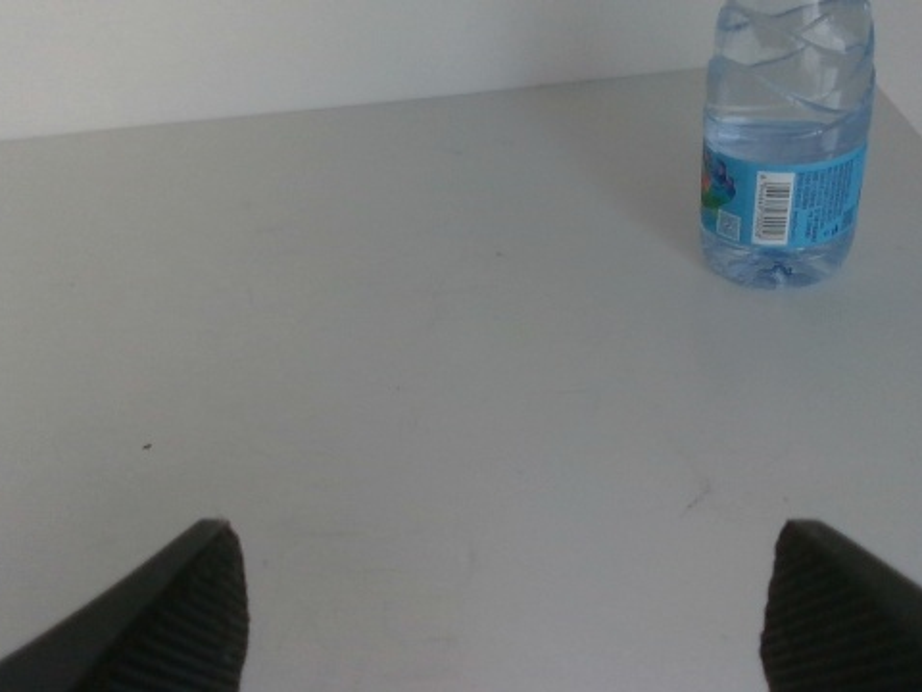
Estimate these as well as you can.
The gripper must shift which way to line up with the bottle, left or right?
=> right
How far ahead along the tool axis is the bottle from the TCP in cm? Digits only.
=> 24.3
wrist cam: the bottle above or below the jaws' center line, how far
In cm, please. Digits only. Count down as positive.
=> -5.2
